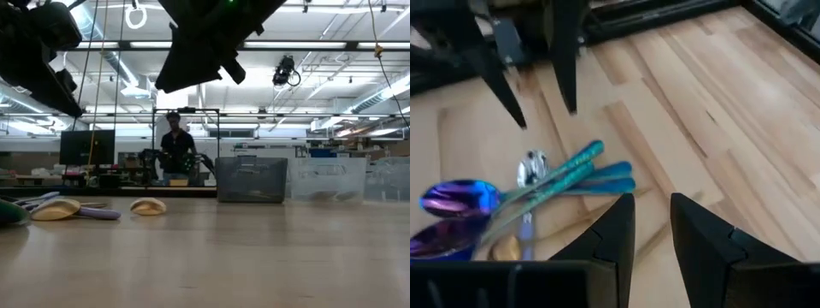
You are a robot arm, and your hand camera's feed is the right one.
i need the depth for point 800,93 Depth: 0.360m.
i need the depth for point 489,227 Depth: 0.277m.
i need the depth for the small silver spoon @ 534,163 Depth: 0.309m.
i need the depth for point 619,55 Depth: 0.425m.
